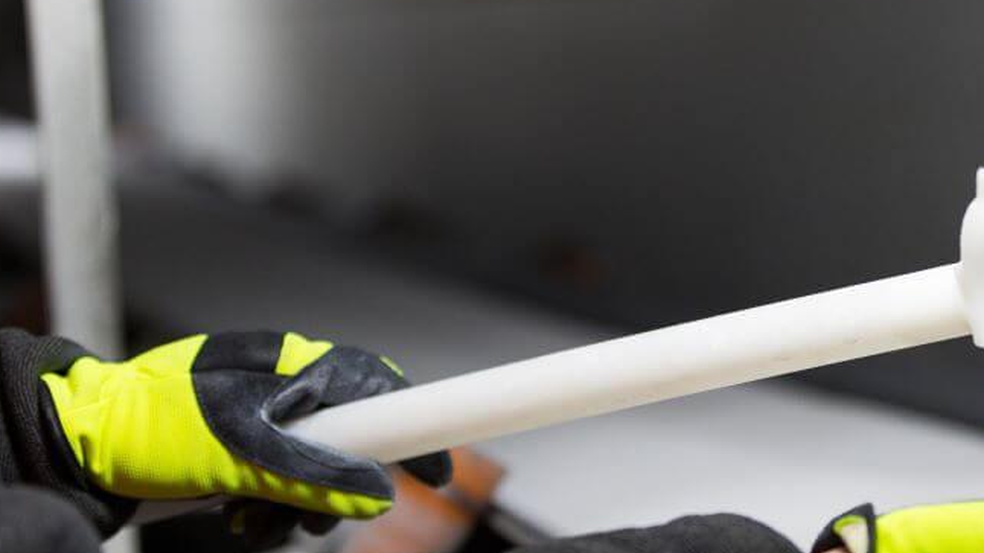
The width of the scoop handle is 0.030 m.
The depth at the scoop handle is 1.136 m.
